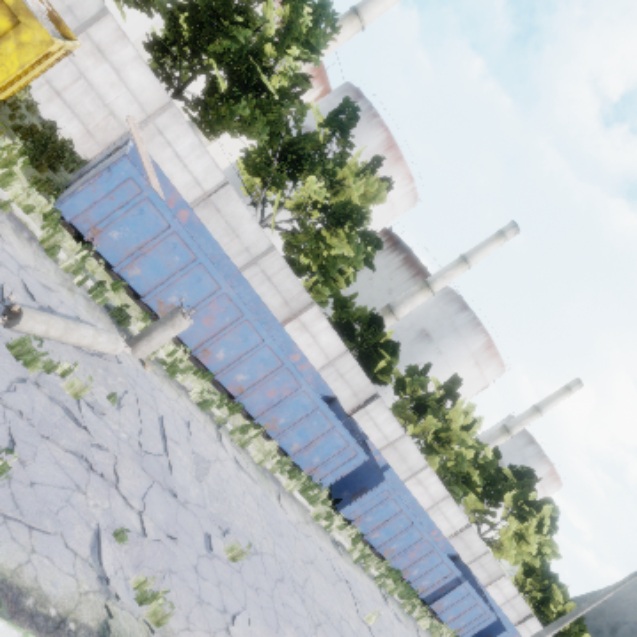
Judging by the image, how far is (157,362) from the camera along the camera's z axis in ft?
45.5

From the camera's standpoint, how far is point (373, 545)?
69.1 ft

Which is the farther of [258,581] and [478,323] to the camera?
[478,323]

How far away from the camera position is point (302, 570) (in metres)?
13.1

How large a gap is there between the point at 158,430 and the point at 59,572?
5.03m

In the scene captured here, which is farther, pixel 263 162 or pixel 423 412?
pixel 423 412

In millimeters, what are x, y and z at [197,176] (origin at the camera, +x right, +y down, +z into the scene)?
(-4145, -4795, 21611)

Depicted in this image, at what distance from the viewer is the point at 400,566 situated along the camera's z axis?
71.9 feet

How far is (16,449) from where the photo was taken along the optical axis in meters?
7.11

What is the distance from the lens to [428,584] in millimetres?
22756

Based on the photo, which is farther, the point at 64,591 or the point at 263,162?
the point at 263,162

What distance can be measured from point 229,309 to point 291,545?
662 cm

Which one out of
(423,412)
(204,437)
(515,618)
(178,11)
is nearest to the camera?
(204,437)

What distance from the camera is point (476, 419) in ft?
105

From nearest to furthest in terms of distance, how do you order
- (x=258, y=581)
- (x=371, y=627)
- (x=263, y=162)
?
1. (x=258, y=581)
2. (x=371, y=627)
3. (x=263, y=162)

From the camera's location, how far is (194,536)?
960 cm

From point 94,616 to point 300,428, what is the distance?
477 inches

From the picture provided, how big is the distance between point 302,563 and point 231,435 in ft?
12.8

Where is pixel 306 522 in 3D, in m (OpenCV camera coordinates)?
(-0.33, 6.09, 16.13)

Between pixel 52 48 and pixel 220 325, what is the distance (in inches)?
278

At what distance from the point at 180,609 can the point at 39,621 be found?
2.56 metres

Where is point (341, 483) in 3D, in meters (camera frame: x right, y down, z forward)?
(0.93, 6.39, 20.96)

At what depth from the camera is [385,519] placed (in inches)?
813
